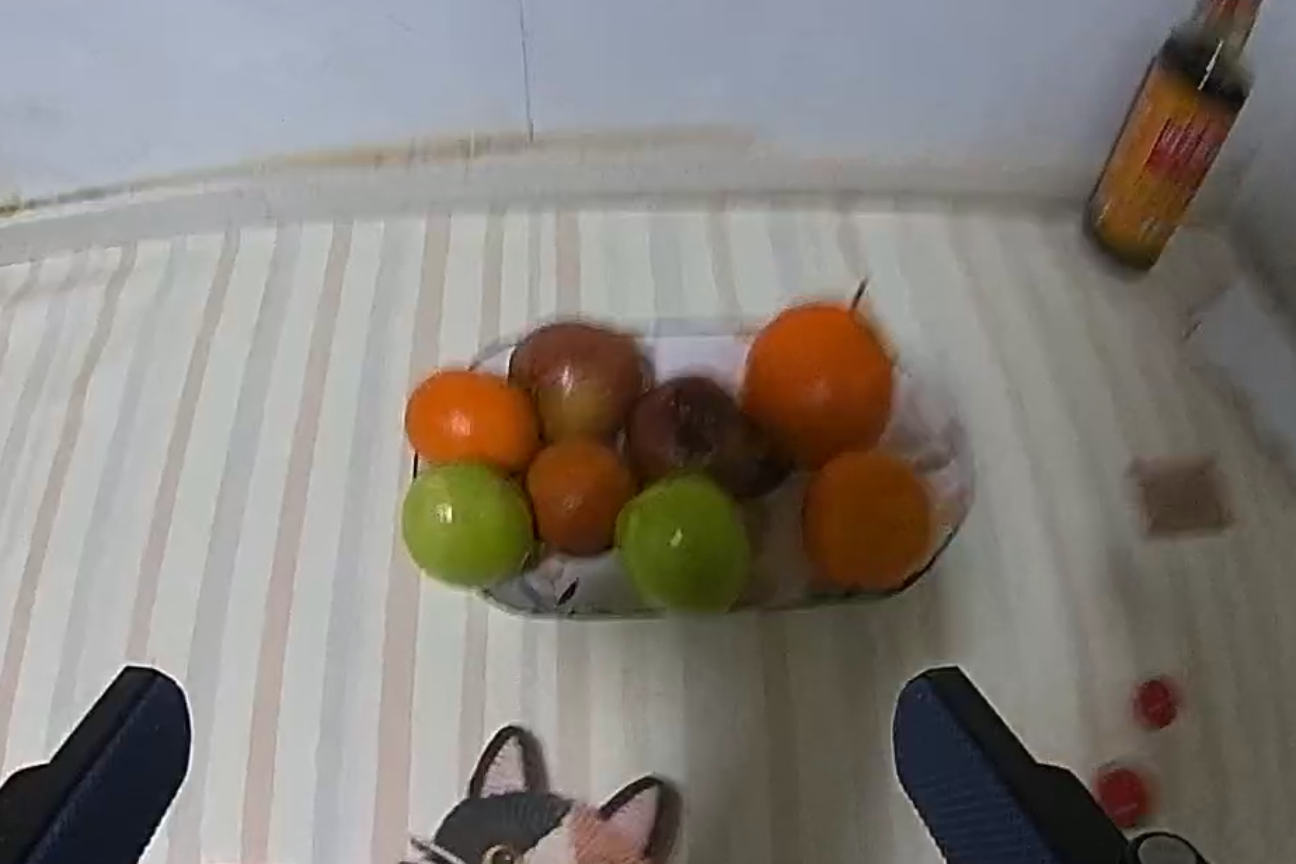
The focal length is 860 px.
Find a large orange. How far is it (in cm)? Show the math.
Position in the image: (815, 383)
Endpoints: (768, 324), (877, 440)
Span in the image = √((877 - 768)² + (440 - 324)²) = 159 px
Physical span ≈ 7.6 cm
Depth = focal length · physical span / span in the image = 860 · 7.6 / 159 = 41.1 cm
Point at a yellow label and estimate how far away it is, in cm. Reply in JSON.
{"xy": [1174, 136], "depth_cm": 39.6}
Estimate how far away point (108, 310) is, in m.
0.527
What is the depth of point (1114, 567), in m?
0.391
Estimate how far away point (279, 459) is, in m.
0.460
